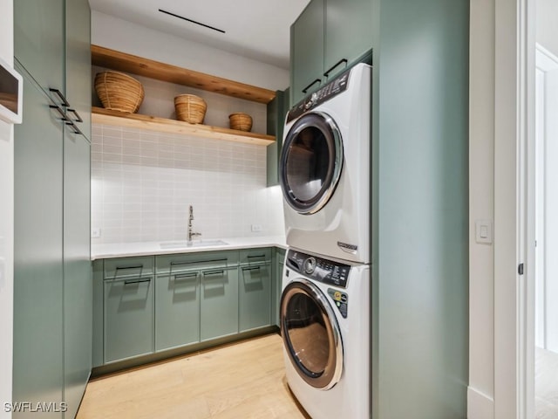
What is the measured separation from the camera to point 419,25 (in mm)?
1271

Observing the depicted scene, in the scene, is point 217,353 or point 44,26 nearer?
point 44,26

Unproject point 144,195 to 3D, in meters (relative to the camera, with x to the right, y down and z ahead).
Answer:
(-1.27, -0.14, 2.44)

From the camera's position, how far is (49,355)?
1.06 meters

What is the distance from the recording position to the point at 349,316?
3.88 ft

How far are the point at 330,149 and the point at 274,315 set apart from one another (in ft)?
6.04

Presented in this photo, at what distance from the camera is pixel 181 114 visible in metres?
2.35

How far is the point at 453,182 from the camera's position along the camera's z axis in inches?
56.2

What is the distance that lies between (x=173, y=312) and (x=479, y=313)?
208 centimetres

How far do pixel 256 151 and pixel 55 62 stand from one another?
196 centimetres

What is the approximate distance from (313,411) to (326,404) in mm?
171

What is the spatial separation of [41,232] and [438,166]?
1.82 metres

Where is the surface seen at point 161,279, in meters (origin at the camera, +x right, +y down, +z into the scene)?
(-0.92, 0.55, 2.03)

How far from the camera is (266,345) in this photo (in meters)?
2.37

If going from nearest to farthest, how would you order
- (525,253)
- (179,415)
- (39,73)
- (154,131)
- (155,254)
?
(39,73) < (525,253) < (179,415) < (155,254) < (154,131)

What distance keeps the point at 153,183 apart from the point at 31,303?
1.69 metres

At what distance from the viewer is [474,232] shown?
1464 millimetres

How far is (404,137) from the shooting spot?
4.02 feet

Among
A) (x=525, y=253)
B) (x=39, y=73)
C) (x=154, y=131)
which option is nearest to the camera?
(x=39, y=73)

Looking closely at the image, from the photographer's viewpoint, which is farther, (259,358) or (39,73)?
(259,358)

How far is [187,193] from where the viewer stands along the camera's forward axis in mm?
2619

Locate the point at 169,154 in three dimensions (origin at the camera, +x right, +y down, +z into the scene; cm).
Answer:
(-107, -54, 254)

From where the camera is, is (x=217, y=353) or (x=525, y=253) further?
(x=217, y=353)
